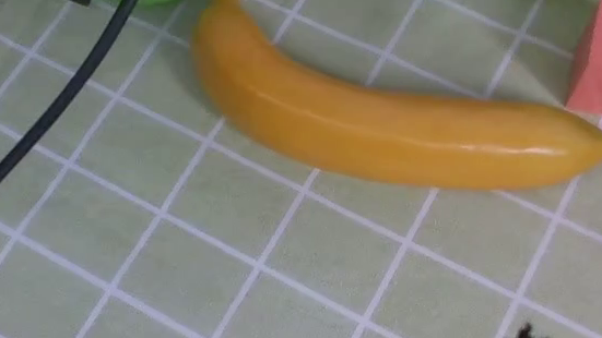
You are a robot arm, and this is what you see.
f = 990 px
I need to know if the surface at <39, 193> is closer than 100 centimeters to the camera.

yes

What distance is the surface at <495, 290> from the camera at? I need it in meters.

The camera is 0.413 meters from the surface at <495, 290>.

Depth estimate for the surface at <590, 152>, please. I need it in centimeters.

Looks like 42.1 centimeters.

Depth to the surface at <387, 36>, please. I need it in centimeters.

About 46.8 centimeters.

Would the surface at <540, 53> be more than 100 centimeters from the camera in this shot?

no

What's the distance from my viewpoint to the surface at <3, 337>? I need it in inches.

Looks like 15.4 inches.

